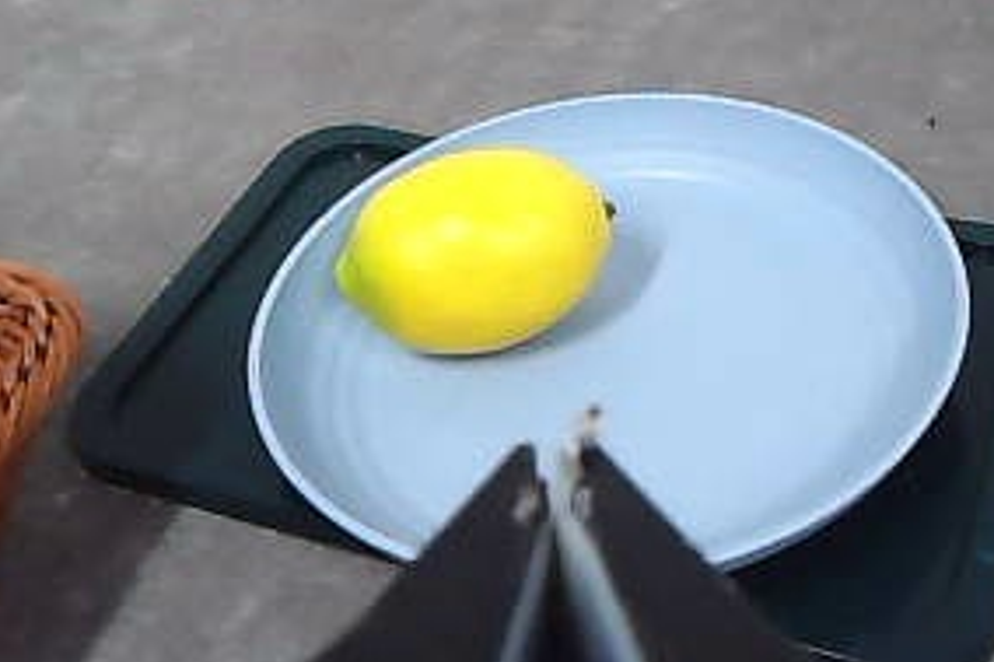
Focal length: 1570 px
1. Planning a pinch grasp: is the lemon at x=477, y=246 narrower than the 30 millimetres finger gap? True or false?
false
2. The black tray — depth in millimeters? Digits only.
385
